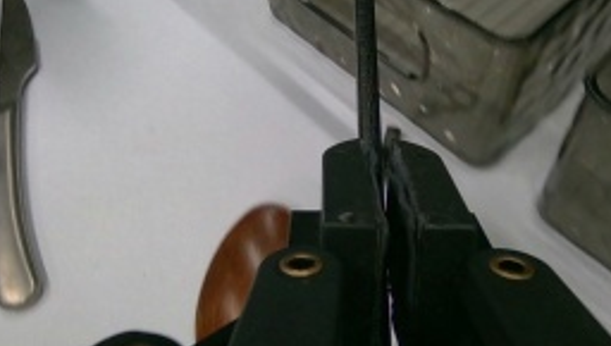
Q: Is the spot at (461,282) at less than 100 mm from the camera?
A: yes
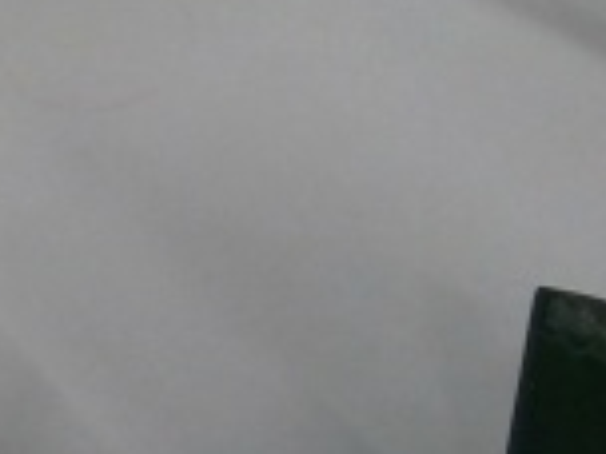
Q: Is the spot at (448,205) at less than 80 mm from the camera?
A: no
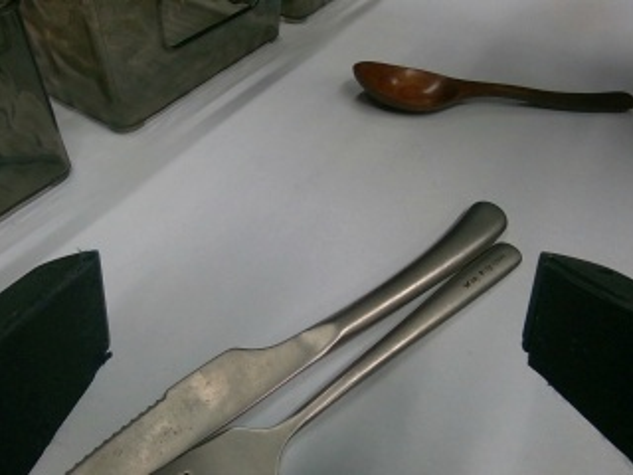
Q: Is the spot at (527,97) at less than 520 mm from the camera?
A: yes
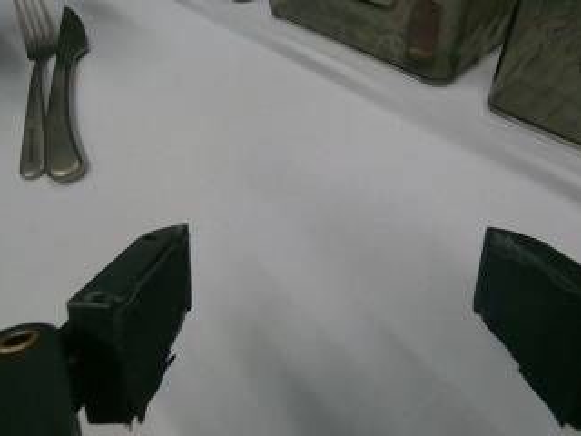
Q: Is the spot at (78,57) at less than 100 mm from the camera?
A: no
